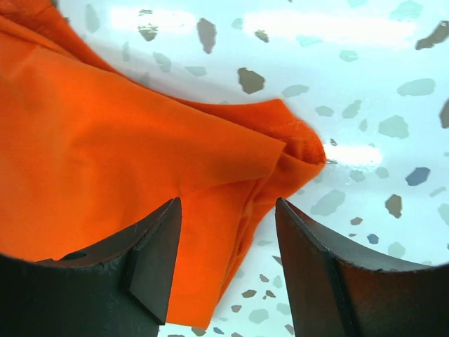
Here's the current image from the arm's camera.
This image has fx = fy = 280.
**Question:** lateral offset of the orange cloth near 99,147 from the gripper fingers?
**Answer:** Left: 3.1 inches

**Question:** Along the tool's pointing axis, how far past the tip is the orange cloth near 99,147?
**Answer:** 1.5 inches

